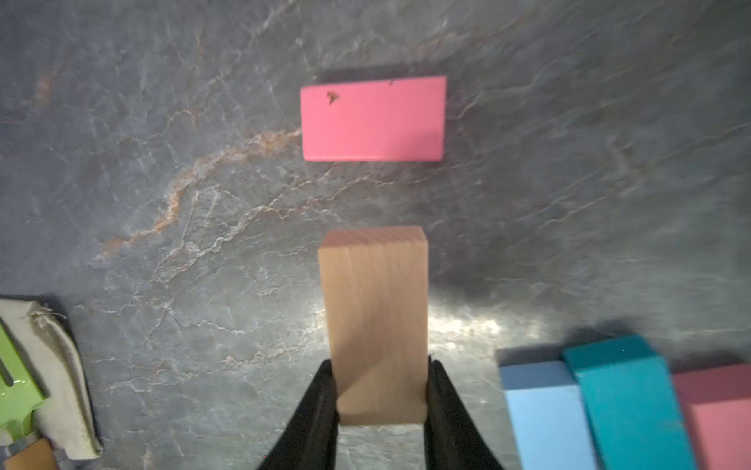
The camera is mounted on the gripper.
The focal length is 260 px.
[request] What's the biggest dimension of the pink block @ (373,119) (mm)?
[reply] Roughly 60 mm at its longest.
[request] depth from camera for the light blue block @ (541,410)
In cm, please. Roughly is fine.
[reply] Looks like 11 cm.
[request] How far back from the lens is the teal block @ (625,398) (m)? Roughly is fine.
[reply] Roughly 0.11 m from the viewpoint.
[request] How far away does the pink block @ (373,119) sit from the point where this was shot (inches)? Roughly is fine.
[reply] It's roughly 4 in from the lens.
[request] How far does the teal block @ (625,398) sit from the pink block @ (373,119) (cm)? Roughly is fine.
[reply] roughly 15 cm
